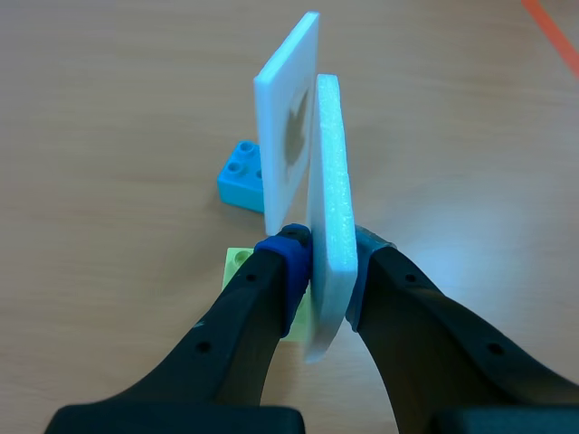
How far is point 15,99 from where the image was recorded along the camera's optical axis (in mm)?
222

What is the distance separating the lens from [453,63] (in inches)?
11.04

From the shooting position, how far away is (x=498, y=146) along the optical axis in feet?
0.763

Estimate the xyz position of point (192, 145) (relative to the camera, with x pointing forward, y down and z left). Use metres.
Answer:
(0.212, -0.047, 0.060)

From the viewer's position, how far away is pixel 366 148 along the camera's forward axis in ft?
0.727

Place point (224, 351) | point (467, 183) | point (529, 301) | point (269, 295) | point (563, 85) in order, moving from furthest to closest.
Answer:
point (563, 85), point (467, 183), point (529, 301), point (269, 295), point (224, 351)

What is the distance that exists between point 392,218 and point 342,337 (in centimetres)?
7.3

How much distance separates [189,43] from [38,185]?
0.152 meters

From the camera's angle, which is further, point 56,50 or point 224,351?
point 56,50

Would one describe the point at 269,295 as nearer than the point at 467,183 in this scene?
Yes

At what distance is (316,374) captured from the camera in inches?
5.83

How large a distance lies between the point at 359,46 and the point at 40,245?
258 millimetres

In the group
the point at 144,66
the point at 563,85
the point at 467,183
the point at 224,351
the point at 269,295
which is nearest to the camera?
the point at 224,351

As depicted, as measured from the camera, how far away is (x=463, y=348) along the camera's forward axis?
6.2 cm

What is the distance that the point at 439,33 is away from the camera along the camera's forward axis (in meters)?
0.304

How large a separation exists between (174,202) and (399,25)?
0.824ft

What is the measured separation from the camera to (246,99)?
9.32 inches

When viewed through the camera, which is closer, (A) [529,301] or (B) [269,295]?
(B) [269,295]

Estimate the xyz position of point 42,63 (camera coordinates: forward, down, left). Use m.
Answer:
(0.243, -0.111, 0.172)

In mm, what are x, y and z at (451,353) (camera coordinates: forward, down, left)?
(65, 24, -29)

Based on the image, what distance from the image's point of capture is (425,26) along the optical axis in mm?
308

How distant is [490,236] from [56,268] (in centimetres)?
22.1

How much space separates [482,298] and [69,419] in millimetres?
177
